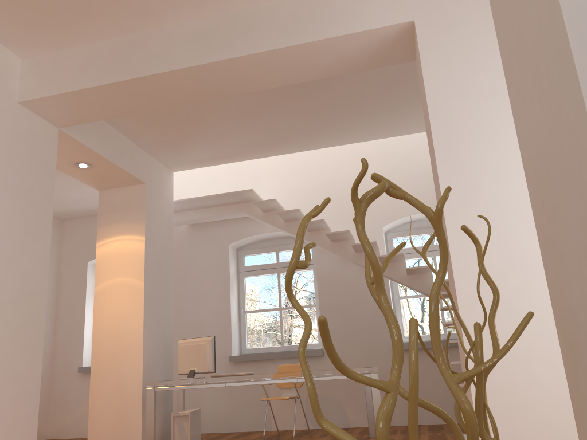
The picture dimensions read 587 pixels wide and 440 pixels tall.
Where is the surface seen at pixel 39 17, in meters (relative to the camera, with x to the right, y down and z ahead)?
(-1.88, -1.50, 3.75)

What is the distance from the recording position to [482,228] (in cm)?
297

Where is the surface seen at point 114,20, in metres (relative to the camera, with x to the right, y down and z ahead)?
(-1.35, -1.50, 3.84)

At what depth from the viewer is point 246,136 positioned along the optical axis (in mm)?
5884

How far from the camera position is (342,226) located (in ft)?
23.9

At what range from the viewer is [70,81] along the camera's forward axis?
4.03m

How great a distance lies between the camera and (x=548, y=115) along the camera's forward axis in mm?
754

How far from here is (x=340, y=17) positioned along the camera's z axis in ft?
11.7

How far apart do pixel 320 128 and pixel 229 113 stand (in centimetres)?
109

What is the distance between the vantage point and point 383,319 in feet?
22.4

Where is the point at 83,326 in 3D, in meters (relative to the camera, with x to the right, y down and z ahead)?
(-3.26, 1.65, 7.88)

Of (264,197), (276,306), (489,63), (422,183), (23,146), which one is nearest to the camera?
(489,63)

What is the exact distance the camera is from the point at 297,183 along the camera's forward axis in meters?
7.63

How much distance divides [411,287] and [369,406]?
58.7 inches

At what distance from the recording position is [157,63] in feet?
12.7

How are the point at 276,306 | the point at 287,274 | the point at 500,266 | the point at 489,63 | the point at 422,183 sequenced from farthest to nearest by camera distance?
the point at 276,306 > the point at 422,183 > the point at 489,63 > the point at 500,266 > the point at 287,274

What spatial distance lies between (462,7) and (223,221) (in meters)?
5.12

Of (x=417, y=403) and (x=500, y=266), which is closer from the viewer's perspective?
(x=417, y=403)

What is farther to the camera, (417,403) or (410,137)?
(410,137)

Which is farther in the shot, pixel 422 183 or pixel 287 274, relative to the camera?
pixel 422 183

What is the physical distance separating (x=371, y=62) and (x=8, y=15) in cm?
269

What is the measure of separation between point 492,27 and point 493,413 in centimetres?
236

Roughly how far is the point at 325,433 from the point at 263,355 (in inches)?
53.5
